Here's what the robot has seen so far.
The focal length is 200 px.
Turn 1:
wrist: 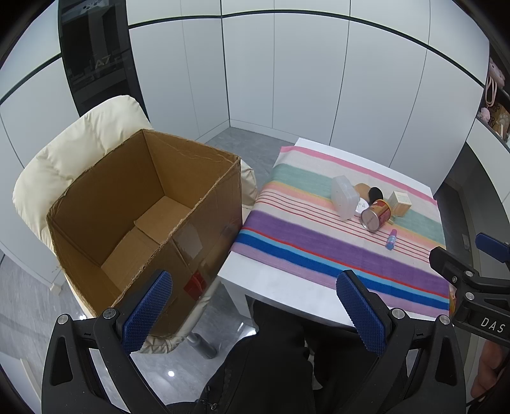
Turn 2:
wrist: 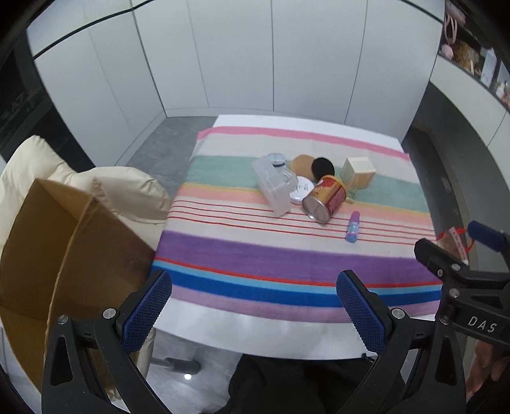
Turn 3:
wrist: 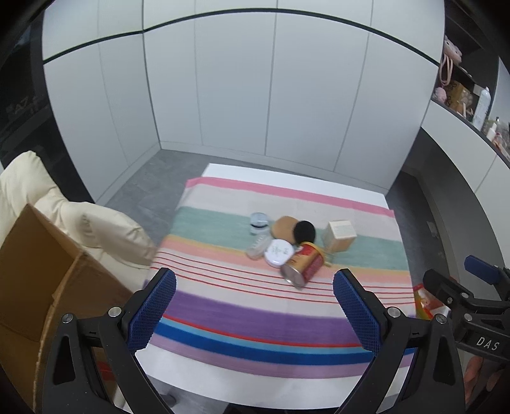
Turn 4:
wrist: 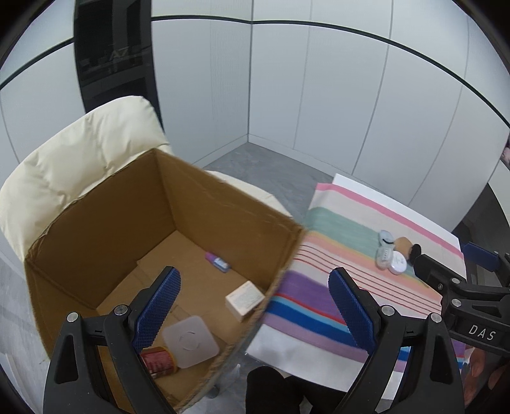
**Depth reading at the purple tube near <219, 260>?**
15.1 inches.

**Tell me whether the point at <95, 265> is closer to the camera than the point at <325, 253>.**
Yep.

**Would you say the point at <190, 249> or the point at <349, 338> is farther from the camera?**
The point at <190, 249>.

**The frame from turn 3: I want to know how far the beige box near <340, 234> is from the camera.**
13.5 inches.

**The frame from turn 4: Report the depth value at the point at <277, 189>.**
47.5 inches.

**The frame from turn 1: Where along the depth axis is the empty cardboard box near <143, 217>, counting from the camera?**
18.5 inches.

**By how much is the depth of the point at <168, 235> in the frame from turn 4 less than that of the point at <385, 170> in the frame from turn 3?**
24.1 inches.

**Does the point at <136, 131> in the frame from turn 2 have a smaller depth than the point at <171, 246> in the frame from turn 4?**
Nope.

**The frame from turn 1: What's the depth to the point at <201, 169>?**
14.2 inches.

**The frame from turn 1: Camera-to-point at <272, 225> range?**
16.4 inches.

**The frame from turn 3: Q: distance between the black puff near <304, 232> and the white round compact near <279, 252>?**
2.7 inches.

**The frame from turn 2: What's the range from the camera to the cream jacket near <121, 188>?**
13.1 inches.

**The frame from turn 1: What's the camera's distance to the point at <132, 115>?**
18.2 inches.

